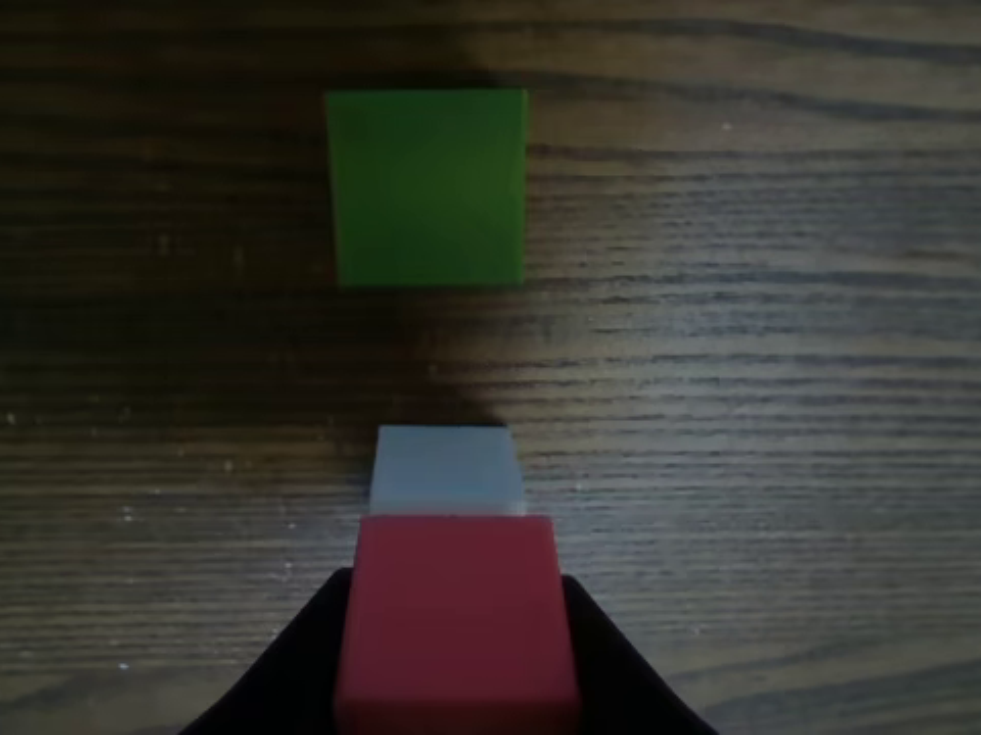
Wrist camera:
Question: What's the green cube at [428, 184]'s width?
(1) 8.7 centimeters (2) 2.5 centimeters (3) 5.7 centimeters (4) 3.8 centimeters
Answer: (2) 2.5 centimeters

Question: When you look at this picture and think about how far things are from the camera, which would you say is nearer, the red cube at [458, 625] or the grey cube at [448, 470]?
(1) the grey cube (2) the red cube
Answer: (2) the red cube

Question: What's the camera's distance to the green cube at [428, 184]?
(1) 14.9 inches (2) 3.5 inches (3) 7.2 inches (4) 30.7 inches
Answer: (2) 3.5 inches

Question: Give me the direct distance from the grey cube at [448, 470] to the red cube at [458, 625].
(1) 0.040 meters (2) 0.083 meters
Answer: (1) 0.040 meters

